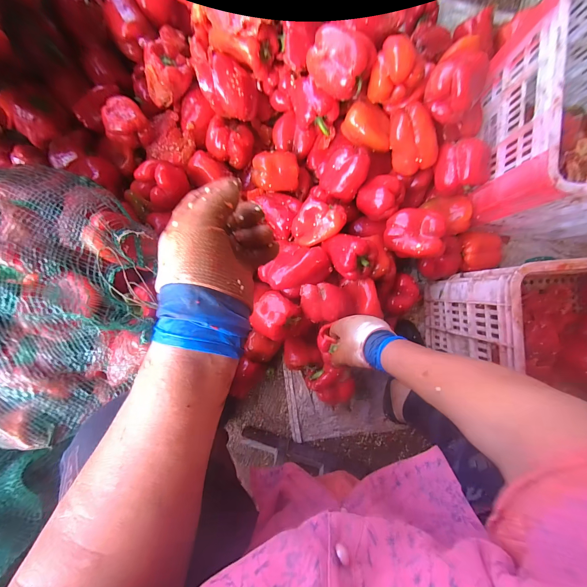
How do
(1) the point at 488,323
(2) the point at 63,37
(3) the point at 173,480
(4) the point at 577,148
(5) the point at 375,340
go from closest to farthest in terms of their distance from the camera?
(3) the point at 173,480
(5) the point at 375,340
(1) the point at 488,323
(2) the point at 63,37
(4) the point at 577,148

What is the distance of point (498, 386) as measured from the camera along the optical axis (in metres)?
0.259

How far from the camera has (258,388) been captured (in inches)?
27.88

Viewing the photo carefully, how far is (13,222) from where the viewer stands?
16.37 inches

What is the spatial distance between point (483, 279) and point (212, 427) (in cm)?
51.6

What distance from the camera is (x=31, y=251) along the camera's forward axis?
41.0cm

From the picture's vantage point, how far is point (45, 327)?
0.428m

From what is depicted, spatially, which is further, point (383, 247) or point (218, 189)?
point (383, 247)

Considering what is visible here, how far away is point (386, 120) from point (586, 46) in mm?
406

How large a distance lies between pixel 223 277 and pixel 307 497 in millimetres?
281

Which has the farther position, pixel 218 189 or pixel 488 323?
pixel 488 323

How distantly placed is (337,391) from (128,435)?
1.678 feet

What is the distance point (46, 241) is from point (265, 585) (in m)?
0.498

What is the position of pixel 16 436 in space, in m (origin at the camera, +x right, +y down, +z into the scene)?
(-0.433, 0.223, 0.443)

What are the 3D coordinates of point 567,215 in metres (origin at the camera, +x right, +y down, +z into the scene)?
(0.534, -0.151, 0.553)

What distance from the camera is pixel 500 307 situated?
18.25 inches

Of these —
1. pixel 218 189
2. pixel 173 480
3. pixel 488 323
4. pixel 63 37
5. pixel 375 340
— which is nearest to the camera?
pixel 173 480

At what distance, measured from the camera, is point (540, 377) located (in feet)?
2.163

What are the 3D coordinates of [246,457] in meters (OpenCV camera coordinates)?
(-0.118, 0.408, 0.707)

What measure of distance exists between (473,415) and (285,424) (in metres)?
0.512

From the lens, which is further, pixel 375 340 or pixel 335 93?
pixel 335 93

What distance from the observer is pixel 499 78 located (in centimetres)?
55.1

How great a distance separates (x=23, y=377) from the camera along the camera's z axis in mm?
423
